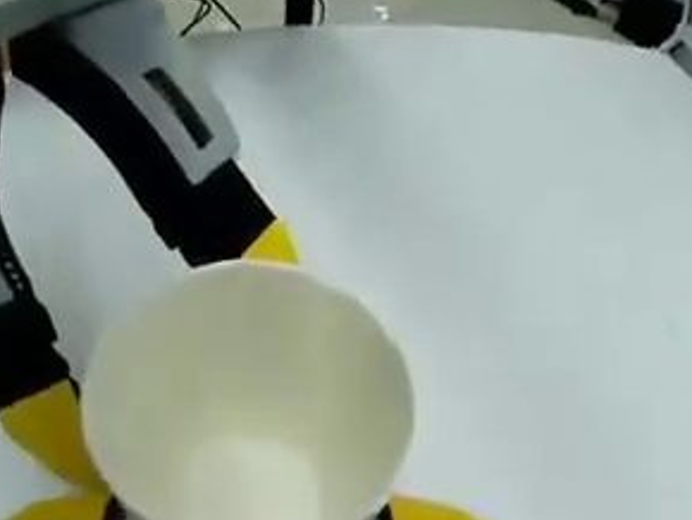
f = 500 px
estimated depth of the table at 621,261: 34.6 cm
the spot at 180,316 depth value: 11.9 cm
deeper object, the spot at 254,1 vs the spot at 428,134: the spot at 254,1
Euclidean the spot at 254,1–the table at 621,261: 248.3 cm
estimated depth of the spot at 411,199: 34.5 cm
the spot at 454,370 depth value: 25.8 cm
